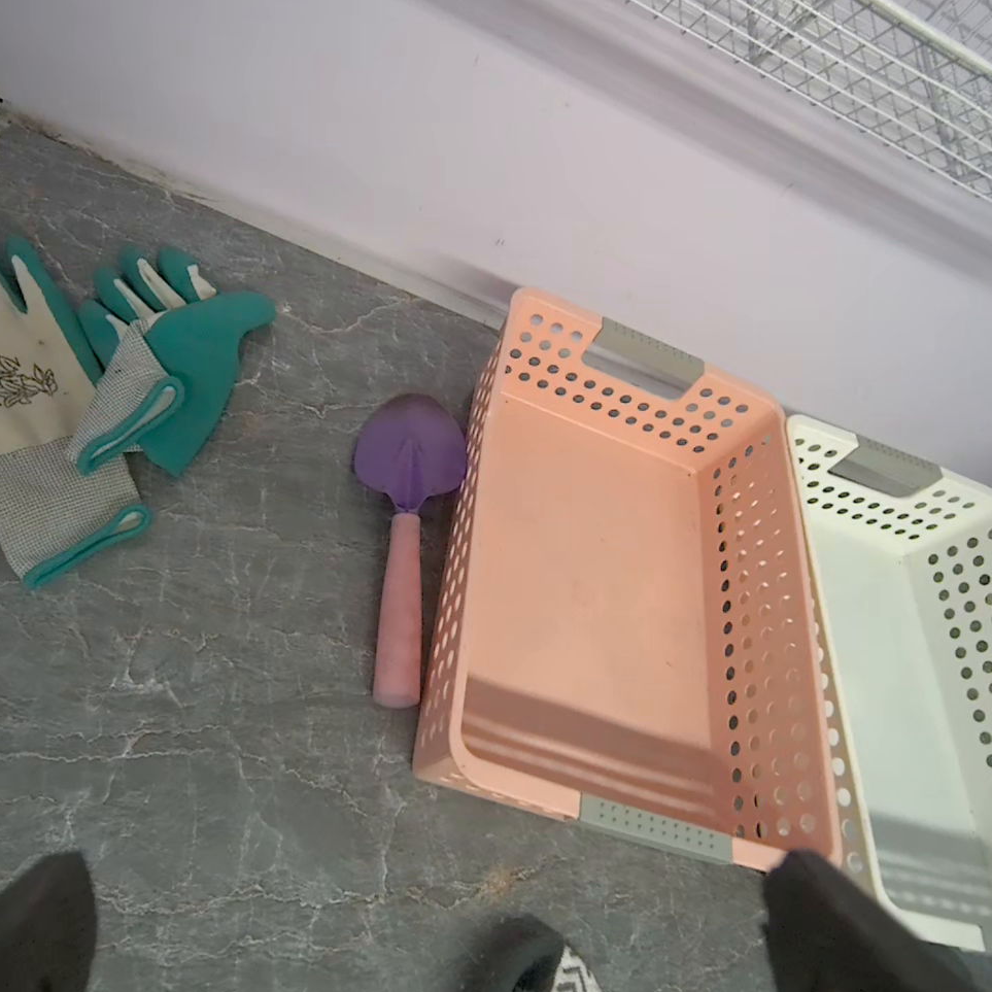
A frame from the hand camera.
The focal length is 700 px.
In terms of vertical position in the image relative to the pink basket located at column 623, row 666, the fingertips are further down.
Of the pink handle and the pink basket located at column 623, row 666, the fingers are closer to the pink handle.
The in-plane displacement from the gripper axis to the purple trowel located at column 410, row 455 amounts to 0.2 centimetres left and 8.5 centimetres down.
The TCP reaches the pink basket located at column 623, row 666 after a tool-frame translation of 13.3 centimetres right, 20.0 centimetres down and 28.8 centimetres forward.
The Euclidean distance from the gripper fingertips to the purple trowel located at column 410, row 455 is 35.0 centimetres.
